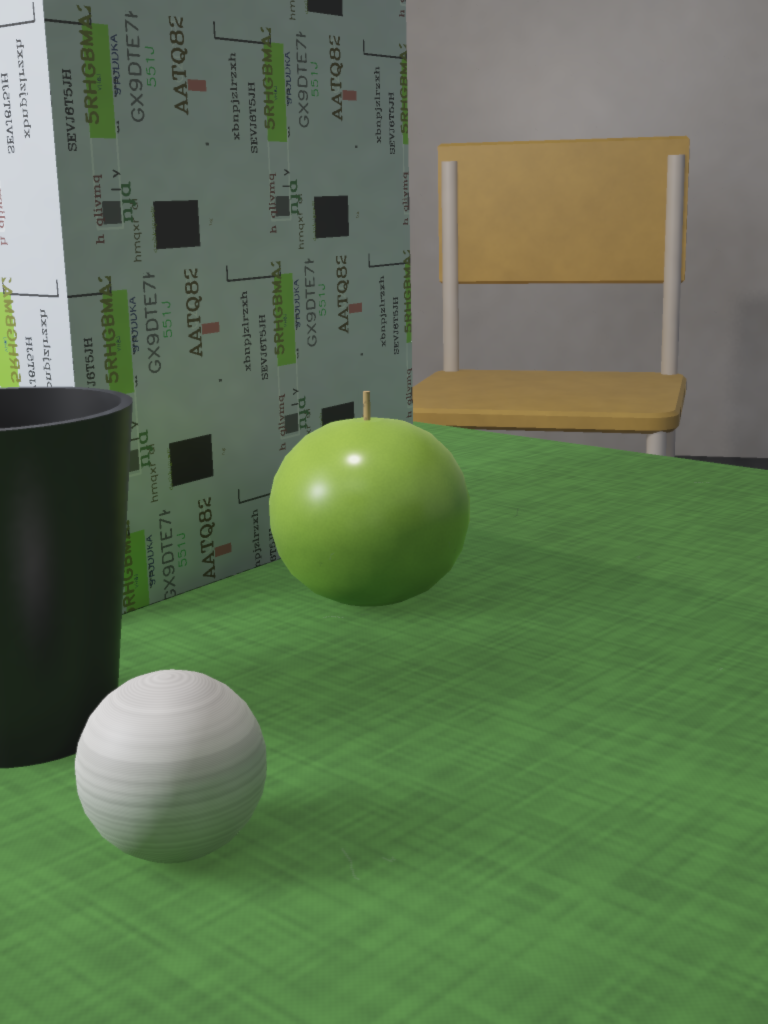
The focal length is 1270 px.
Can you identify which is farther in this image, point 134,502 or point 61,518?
point 134,502

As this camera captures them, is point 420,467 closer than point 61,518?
No

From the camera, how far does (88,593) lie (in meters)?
0.333

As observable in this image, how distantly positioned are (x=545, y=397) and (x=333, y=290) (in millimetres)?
1458

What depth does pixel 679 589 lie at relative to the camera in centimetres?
47.1

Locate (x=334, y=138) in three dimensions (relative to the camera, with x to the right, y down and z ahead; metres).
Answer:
(-0.020, -0.151, 0.512)

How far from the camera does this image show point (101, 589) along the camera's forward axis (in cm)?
33.7

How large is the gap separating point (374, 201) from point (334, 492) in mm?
168

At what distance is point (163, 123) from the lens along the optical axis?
44.0 cm

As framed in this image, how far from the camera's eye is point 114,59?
420 mm

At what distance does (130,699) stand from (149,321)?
0.672 feet

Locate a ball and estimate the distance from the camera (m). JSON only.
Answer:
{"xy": [171, 766], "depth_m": 0.266}

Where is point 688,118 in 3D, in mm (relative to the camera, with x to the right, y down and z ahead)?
(836, -1080, 3480)

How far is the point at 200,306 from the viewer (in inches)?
18.34

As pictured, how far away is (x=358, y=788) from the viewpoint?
0.321 metres

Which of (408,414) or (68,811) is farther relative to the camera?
(408,414)

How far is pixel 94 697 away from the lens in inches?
13.58

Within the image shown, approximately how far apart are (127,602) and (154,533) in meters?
0.027
